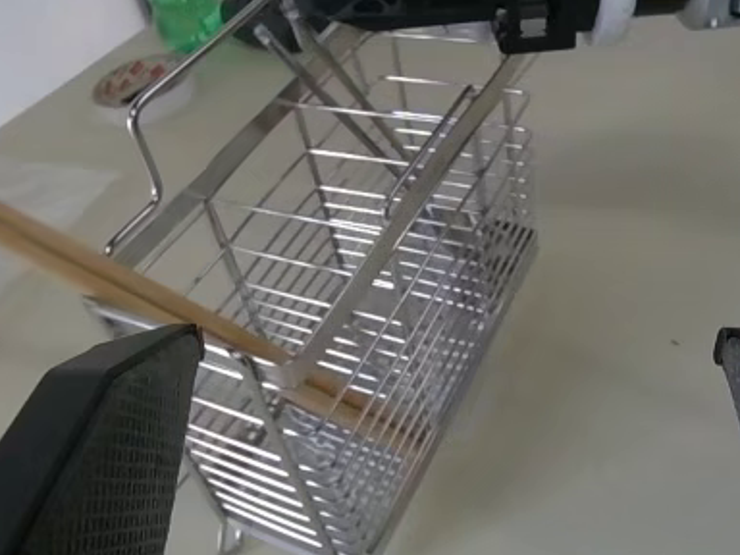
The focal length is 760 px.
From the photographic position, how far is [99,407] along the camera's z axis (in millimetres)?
71

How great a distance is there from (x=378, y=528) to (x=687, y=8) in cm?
22.5

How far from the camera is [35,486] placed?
62mm

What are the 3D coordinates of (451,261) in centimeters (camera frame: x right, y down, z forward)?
(3.6, -0.7, 33.8)

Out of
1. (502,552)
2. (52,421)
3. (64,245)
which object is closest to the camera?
(52,421)

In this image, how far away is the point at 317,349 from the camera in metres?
0.202

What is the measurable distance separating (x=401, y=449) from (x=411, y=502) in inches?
1.04

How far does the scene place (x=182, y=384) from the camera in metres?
0.095

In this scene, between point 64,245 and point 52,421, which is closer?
point 52,421

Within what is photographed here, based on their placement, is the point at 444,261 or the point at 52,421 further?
the point at 444,261

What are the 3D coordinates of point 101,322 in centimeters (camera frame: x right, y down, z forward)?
(-8.4, 1.4, 24.1)

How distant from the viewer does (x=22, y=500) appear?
61mm

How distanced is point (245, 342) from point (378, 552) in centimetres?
11.1

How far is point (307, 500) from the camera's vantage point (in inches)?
9.76

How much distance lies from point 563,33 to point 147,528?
23.5cm

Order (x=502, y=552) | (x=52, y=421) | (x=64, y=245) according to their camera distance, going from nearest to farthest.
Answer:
(x=52, y=421) → (x=64, y=245) → (x=502, y=552)

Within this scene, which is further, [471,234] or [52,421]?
[471,234]

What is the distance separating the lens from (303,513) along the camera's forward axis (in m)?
0.269

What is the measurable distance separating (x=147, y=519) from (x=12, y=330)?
41.2 centimetres

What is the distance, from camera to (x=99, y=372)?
76 millimetres

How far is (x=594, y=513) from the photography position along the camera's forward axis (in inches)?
11.82

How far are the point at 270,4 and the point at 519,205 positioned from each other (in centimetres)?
15.5

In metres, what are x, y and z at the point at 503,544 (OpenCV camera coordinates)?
(0.053, 0.107, 0.299)
